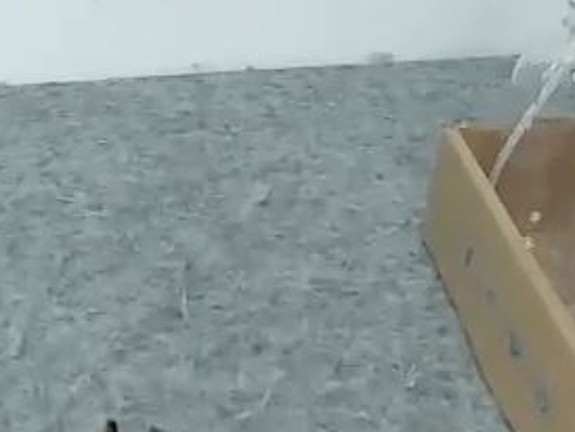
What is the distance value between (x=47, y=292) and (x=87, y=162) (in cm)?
10.4

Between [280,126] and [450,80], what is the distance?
121mm

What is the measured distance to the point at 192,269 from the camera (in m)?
0.43

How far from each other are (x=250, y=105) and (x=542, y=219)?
0.19 metres

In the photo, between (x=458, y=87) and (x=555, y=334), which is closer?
(x=555, y=334)

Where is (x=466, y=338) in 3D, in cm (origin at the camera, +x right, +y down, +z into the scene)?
(7.5, 5.2, 40.2)

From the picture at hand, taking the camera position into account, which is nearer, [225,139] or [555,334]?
[555,334]

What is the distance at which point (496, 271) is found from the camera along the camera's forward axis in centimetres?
37.0

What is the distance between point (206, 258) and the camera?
0.43m

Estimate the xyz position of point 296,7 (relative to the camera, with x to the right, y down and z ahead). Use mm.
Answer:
(5, -130, 608)

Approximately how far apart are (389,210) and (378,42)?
0.19 metres

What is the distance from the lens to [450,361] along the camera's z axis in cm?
38.8

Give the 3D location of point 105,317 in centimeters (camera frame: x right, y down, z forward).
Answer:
(-7.8, 4.4, 40.0)

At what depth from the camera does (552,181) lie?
0.42 metres

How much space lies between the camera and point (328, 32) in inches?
24.42

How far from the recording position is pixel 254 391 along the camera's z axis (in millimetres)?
370

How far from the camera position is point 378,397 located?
0.37 meters

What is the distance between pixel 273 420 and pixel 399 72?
0.30 m

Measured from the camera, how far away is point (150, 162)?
497 millimetres

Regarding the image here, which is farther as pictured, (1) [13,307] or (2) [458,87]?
(2) [458,87]

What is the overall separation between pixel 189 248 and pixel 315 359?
0.298ft
